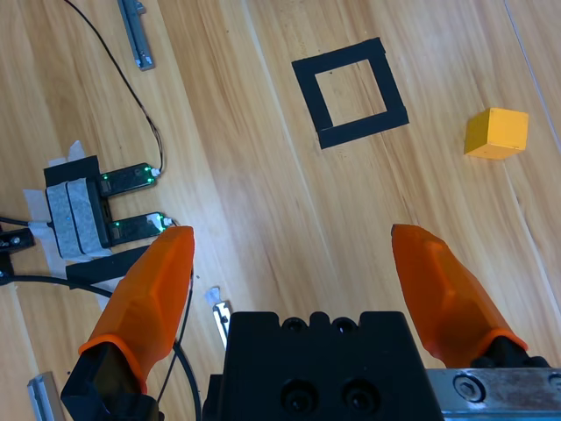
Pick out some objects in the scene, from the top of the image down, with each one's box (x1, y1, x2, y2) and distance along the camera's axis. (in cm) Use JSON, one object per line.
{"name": "black square tape outline", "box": [292, 38, 408, 149], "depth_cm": 37.3}
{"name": "yellow cube", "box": [465, 108, 529, 160], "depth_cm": 33.7}

